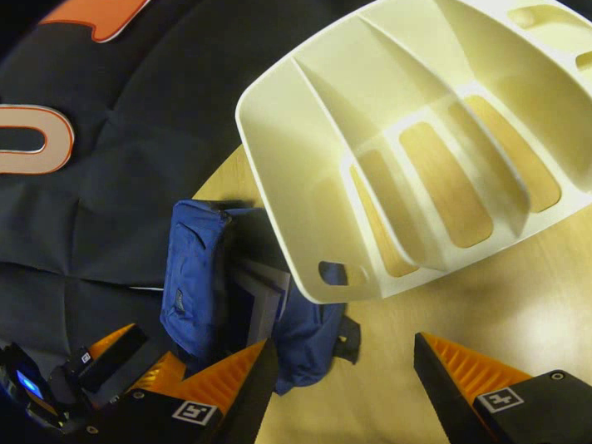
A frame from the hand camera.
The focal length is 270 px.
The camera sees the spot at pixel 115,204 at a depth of 511 millimetres.
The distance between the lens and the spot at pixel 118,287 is 663 millimetres.
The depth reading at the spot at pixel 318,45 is 189 millimetres.
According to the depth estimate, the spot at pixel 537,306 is 169 millimetres from the camera.
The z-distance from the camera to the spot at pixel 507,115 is 208 millimetres.
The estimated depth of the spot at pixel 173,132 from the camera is 467 millimetres.
